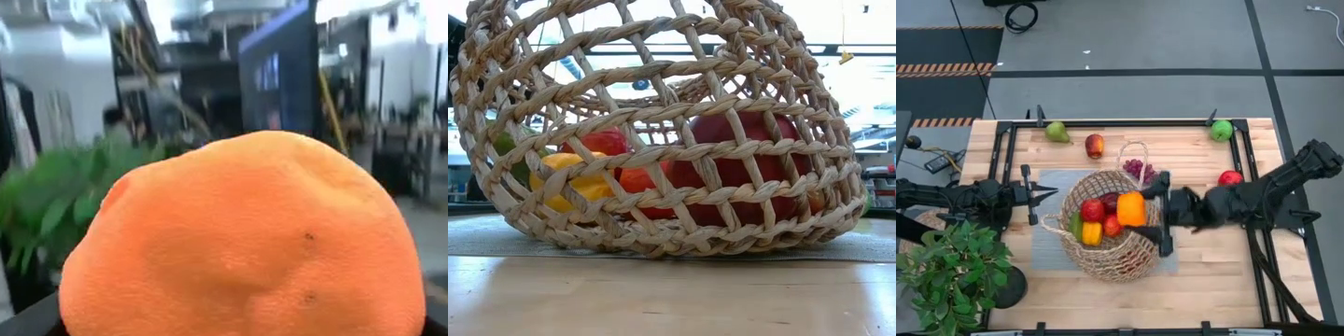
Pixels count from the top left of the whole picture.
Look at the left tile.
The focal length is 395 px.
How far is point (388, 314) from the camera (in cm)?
6.8
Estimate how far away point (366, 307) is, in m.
0.068
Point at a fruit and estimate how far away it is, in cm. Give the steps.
Location: (245, 280)
Opposite edges: (61, 281), (422, 281)
Apparent size = 422 − 61 = 361 px
Physical size ≈ 6.8 cm
Depth = focal length × physical size / apparent size = 395 × 6.8 / 361 = 7.4 cm
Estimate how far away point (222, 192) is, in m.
0.071
